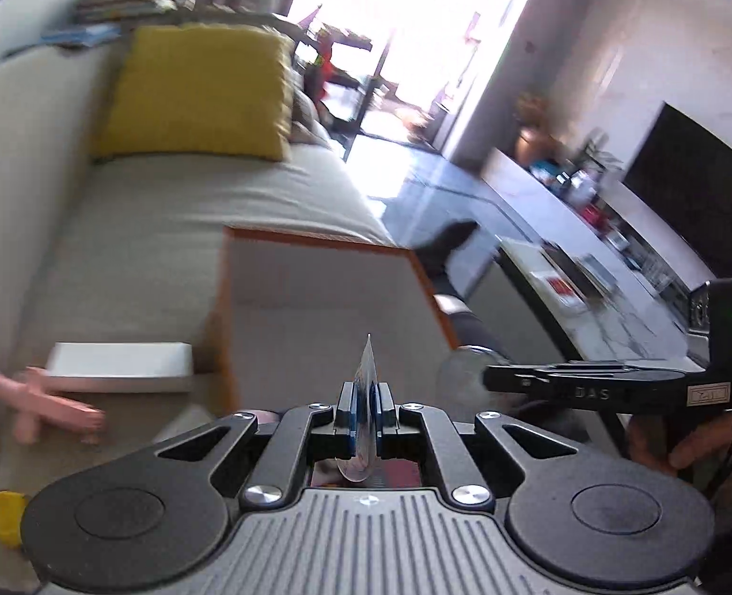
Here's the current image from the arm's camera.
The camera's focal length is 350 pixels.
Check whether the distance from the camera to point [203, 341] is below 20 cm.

Nope

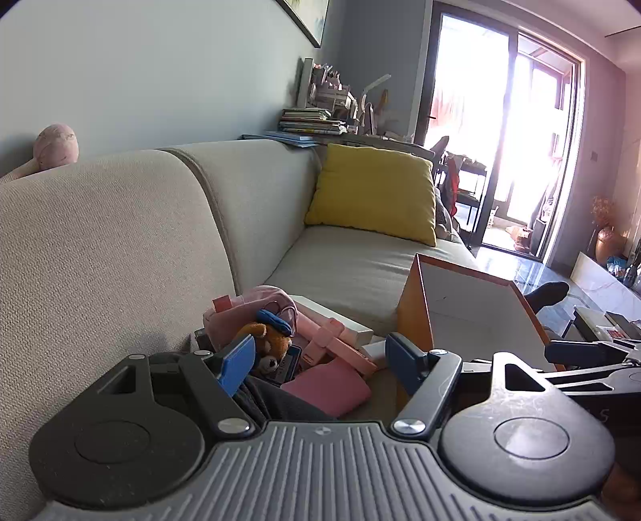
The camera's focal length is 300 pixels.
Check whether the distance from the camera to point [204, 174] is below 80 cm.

Yep

